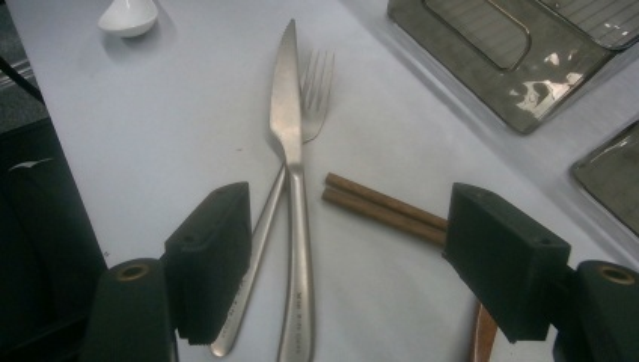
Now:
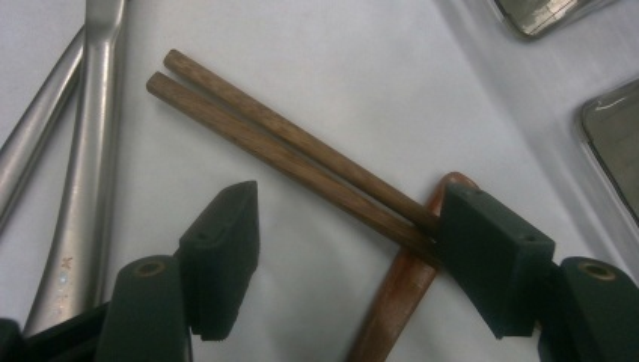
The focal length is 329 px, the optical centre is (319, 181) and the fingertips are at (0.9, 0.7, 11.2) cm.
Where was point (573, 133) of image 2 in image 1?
[572, 183]
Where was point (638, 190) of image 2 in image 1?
[626, 212]
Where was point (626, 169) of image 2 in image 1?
[614, 200]
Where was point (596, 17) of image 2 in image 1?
[563, 115]
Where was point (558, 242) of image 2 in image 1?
[572, 244]
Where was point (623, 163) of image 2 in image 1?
[611, 197]
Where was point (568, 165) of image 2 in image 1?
[576, 203]
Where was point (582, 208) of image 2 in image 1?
[595, 229]
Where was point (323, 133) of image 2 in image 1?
[422, 205]
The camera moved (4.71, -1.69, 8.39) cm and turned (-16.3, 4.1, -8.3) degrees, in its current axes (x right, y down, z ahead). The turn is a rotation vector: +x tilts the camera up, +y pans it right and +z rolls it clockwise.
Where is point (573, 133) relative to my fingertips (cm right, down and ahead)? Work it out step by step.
In image 1: (572, 183)
Lens distortion: small
Corrected for the turn = (572, 183) rotated by (16.3, -4.1, 8.3) degrees = (545, 124)
Parallax in x = 545 - 573 = -28 px
Pixels from centre = 545 - 319 = 226 px
Depth = (focal length * move right - pixels from centre * move ahead) / parallax = (329 * 4.71 - 226 * 8.39) / (-28) = (1549.59 - 1896.14) / (-28) = -346.55 / (-28) = 12.4 cm
Right of the camera ≈ 9.7 cm
Down from the camera ≈ -1.8 cm
From the fingertips = (right, down, depth) - fingertips = (9.7, -1.8, 12.4) - (0.9, 0.7, 11.2) = (8.8, -2.5, 1.2) cm
Between the fingers? no
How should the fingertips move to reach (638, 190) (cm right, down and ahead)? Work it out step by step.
In image 1: (626, 212)
Lens distortion: small
Corrected for the turn = (626, 212) rotated by (16.3, -4.1, 8.3) degrees = (583, 159)
Parallax in x = 583 - 638 = -55 px
Pixels from centre = 583 - 319 = 264 px
Depth = (focal length * move right - pixels from centre * move ahead) / parallax = (329 * 4.71 - 264 * 8.39) / (-55) = (1549.59 - 2214.96) / (-55) = -665.37 / (-55) = 12.1 cm
Right of the camera = (x - centre x) * depth / focal length = (638 - 319) * 12.1 / 329 = 11.7 cm
Down from the camera = (y - centre y) * depth / focal length = (190 - 181) * 12.1 / 329 = 0.3 cm
From the fingertips = (right, down, depth) - fingertips = (11.7, 0.3, 12.1) - (0.9, 0.7, 11.2) = (10.8, -0.4, 0.9) cm
Between the fingers? no
